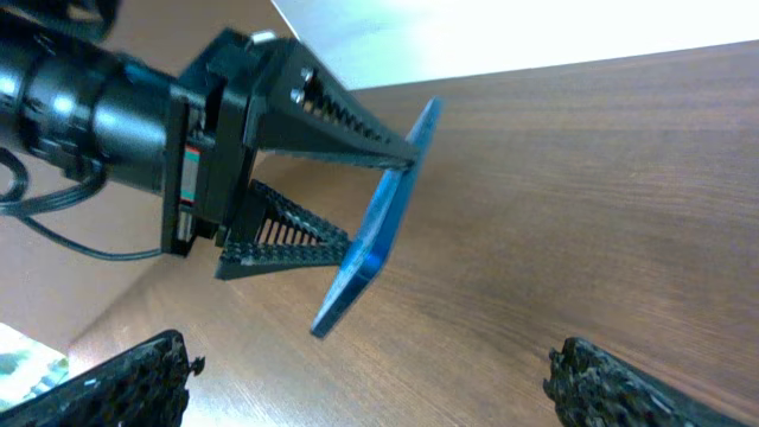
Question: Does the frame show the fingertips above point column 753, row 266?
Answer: no

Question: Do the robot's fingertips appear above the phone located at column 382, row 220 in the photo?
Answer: no

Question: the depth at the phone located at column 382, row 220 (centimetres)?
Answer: 15 cm

